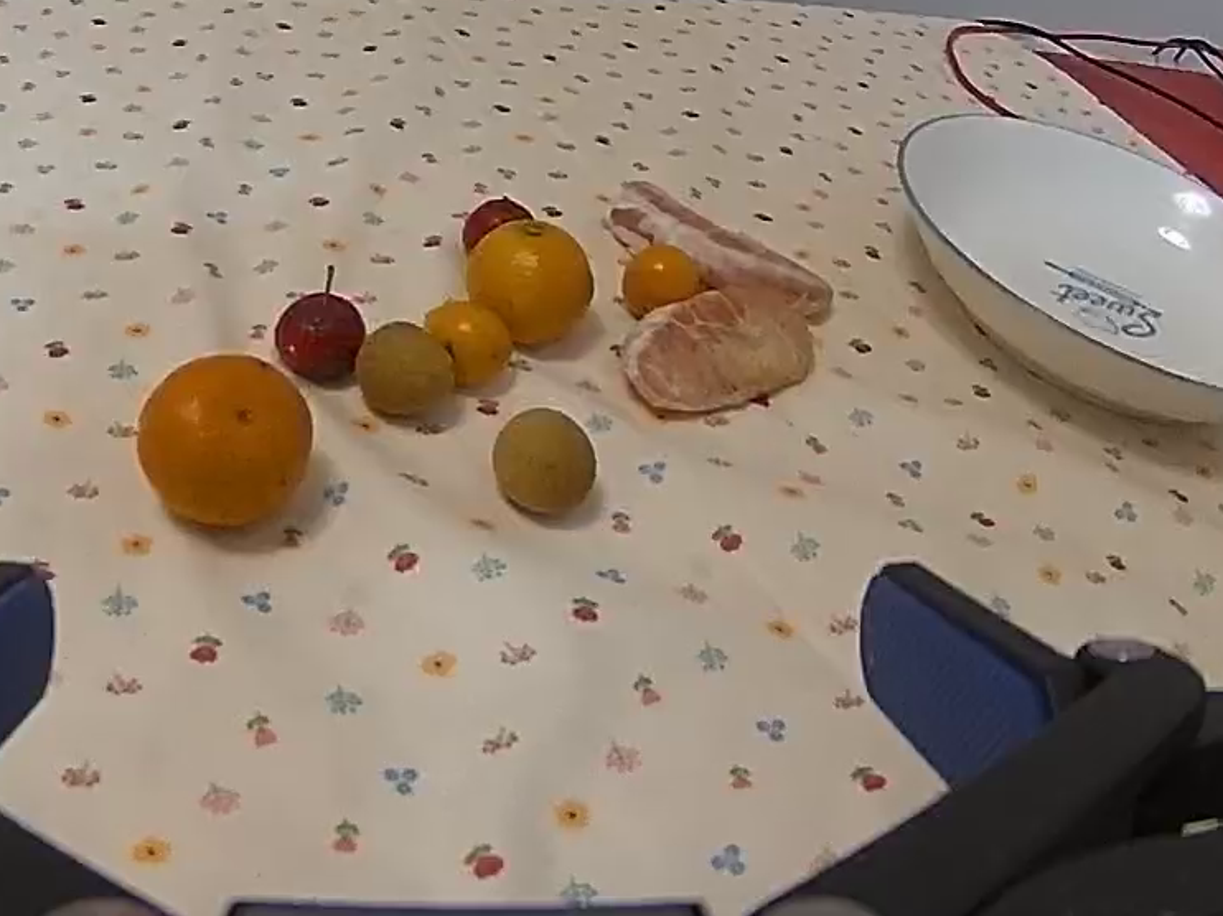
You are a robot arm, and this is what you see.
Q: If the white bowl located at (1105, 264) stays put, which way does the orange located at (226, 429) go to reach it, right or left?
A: right
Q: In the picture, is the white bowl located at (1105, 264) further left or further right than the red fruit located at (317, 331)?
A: right
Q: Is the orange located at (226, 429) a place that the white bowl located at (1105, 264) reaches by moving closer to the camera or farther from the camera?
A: closer
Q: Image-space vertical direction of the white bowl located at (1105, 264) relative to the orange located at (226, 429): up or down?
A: up
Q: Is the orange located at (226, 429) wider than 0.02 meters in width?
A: Yes.
